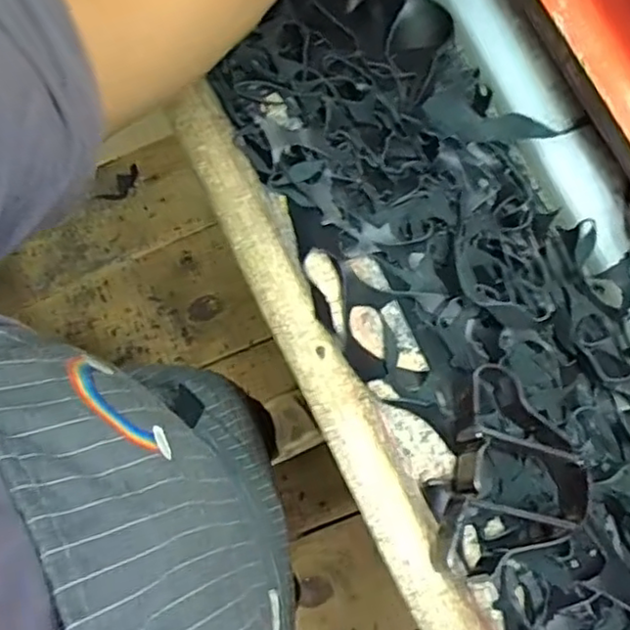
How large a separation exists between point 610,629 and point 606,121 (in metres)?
0.339

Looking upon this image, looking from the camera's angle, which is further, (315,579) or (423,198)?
(315,579)

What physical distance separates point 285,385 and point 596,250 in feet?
3.034

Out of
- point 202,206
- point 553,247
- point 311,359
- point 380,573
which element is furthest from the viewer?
point 202,206

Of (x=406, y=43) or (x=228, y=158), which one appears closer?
(x=228, y=158)

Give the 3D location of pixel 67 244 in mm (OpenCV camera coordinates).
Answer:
(-515, -147, 1371)

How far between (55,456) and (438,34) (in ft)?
1.449

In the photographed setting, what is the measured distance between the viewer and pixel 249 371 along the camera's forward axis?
1.349 meters

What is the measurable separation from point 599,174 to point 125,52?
0.334 metres

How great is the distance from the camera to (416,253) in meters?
0.484

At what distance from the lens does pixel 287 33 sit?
503 mm

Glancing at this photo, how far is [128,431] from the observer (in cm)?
27.6

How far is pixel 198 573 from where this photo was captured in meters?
0.278

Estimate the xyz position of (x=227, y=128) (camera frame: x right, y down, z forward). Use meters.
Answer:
(-0.064, -0.136, 0.483)

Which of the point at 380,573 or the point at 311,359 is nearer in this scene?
the point at 311,359

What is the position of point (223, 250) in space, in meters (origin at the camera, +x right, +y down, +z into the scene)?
(-0.196, -0.137, 1.415)

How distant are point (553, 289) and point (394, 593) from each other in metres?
0.958

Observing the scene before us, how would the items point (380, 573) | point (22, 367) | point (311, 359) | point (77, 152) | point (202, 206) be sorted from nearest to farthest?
1. point (22, 367)
2. point (77, 152)
3. point (311, 359)
4. point (380, 573)
5. point (202, 206)

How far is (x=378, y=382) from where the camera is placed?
0.470 m

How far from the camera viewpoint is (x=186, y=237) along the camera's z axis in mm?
1403

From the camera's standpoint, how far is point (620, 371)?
46.7 centimetres

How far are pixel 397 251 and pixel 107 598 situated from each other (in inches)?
12.80

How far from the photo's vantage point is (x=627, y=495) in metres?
0.456
